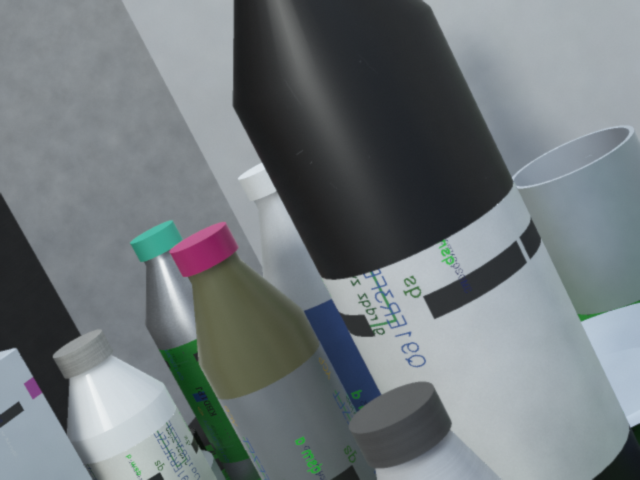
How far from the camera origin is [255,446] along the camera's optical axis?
612 mm

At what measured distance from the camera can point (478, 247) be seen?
1.618 feet

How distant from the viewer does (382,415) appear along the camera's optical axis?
40.6 cm

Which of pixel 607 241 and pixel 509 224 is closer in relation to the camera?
pixel 509 224

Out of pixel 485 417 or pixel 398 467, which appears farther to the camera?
pixel 485 417

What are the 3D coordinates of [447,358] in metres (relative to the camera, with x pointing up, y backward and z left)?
(-0.046, -0.500, -0.049)

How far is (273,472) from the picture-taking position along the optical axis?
61.3 centimetres

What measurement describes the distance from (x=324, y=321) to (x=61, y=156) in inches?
129.33

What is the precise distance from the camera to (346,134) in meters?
0.48

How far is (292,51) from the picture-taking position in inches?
18.89

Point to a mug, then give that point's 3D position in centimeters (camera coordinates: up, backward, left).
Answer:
[590,215], at (1.5, -77.2, -16.1)

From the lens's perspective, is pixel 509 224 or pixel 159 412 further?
pixel 159 412

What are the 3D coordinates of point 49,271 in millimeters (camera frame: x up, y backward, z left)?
(-94, -3879, 810)

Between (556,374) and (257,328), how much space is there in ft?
0.49

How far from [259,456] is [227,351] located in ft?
0.18

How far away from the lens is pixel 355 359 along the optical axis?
0.68 metres

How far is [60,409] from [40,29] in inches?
81.97

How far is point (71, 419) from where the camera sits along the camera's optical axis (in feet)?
2.30
